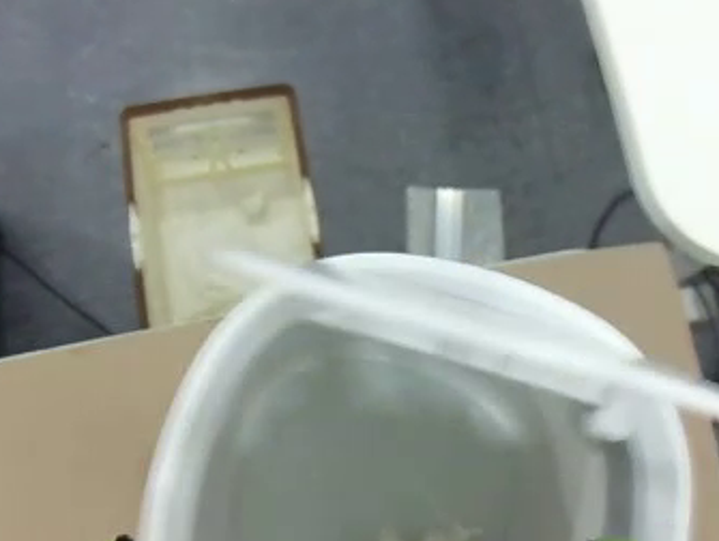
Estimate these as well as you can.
<question>What depth does the camera see the white bin at (177,492) at? Use cm. A rough figure will do. Number only.</question>
<answer>17</answer>
